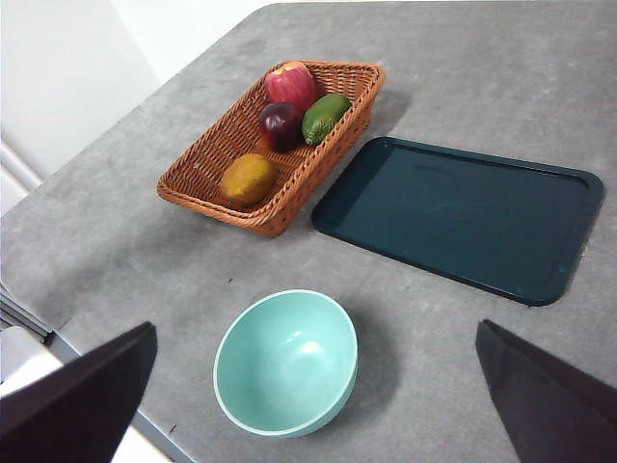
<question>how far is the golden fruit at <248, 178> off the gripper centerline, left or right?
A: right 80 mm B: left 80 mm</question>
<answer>B</answer>
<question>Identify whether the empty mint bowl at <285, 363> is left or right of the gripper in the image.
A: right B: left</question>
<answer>B</answer>
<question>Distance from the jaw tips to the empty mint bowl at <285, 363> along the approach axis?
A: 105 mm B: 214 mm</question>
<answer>B</answer>
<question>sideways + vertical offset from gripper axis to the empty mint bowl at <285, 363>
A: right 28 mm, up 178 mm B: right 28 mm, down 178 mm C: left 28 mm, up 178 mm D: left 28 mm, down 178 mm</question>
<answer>D</answer>
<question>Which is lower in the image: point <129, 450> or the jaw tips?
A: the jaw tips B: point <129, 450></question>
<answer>B</answer>
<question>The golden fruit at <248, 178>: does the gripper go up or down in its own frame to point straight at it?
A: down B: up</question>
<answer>A</answer>
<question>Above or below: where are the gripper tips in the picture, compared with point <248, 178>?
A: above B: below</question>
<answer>B</answer>
